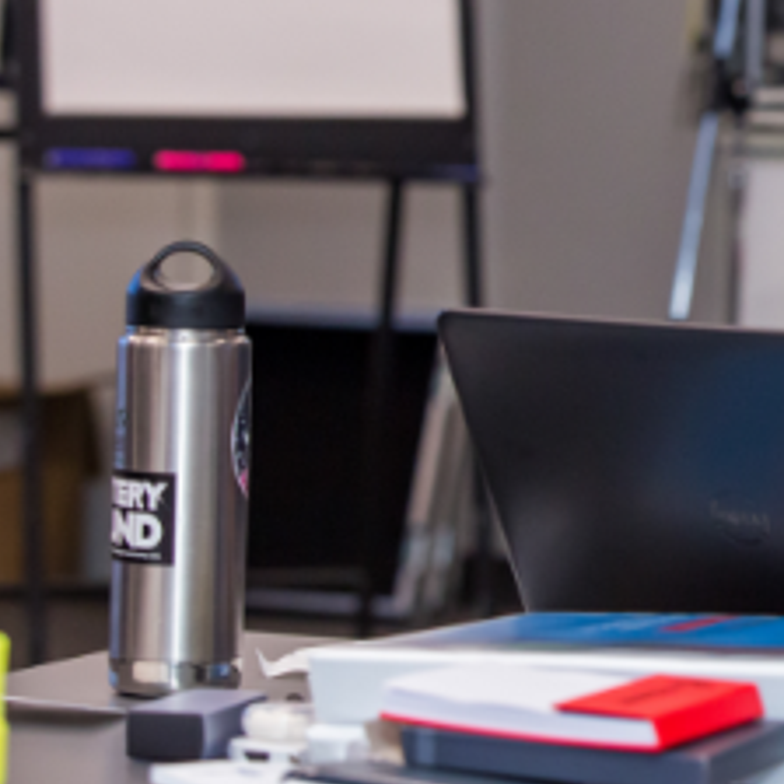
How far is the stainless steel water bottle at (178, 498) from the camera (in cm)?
386.5
